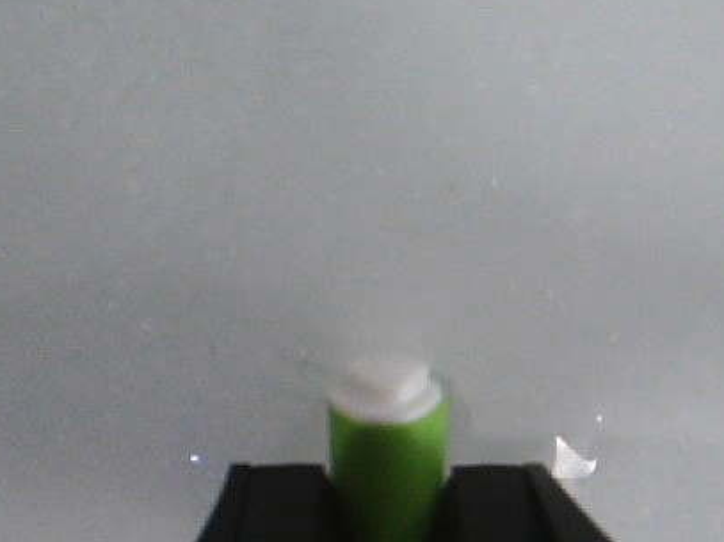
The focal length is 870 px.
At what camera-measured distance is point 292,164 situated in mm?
118

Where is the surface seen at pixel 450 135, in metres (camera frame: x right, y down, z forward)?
(0.012, -0.018, 0.118)

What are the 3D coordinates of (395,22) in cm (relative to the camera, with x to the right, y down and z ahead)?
(0.4, -3.2, 11.4)

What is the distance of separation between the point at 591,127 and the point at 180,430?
7.2cm

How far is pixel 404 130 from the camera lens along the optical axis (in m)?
0.12

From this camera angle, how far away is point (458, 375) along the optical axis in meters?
0.13

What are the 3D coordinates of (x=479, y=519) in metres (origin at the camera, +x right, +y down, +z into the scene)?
(0.013, 0.029, 0.099)

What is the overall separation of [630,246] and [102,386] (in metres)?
0.08

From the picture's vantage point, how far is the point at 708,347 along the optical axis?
4.92 inches

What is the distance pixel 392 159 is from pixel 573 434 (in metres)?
0.05

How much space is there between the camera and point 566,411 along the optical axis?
0.13m

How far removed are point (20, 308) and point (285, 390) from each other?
38mm

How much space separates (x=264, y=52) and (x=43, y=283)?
0.144ft

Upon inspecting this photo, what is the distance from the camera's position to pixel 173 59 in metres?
0.12

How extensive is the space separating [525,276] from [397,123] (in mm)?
28

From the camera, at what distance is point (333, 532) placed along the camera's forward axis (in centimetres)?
10.5

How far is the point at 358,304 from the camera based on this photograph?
12.3 cm

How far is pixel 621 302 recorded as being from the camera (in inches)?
4.85
